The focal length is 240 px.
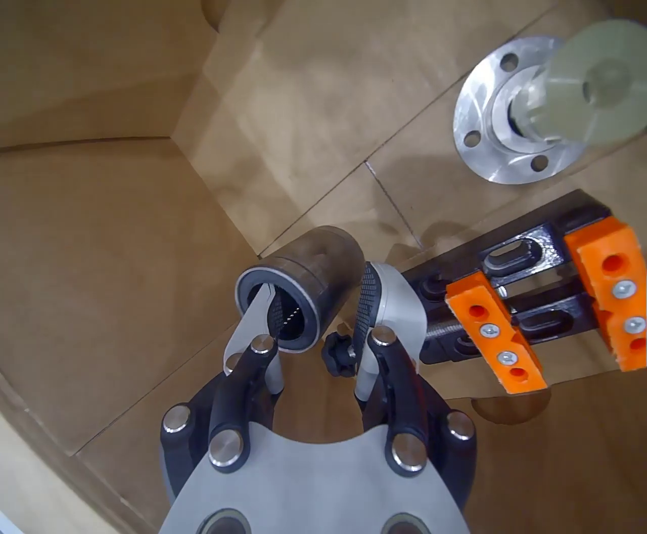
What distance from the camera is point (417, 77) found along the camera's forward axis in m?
0.112

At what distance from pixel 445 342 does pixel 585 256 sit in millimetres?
72

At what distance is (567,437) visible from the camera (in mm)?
127

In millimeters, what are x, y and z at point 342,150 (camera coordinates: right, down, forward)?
(14, -67, 139)

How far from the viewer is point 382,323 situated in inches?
3.44

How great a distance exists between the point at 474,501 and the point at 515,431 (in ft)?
0.155

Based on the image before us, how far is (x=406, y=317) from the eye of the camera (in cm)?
8.7

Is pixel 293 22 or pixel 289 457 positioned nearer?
pixel 289 457

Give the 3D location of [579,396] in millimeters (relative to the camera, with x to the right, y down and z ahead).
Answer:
(155, 75, 136)

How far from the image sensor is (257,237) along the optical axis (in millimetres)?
189

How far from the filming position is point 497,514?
0.124 meters

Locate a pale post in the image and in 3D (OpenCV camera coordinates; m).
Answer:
[511,116], at (0.083, -0.066, 0.099)

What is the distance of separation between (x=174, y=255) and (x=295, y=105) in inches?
4.56

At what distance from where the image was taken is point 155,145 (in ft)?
0.554

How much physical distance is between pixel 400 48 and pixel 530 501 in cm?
23.6

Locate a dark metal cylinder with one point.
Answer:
[308,252]

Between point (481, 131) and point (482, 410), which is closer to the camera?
point (481, 131)

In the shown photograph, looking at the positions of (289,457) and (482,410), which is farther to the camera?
(482,410)

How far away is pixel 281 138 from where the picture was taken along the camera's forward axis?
150mm
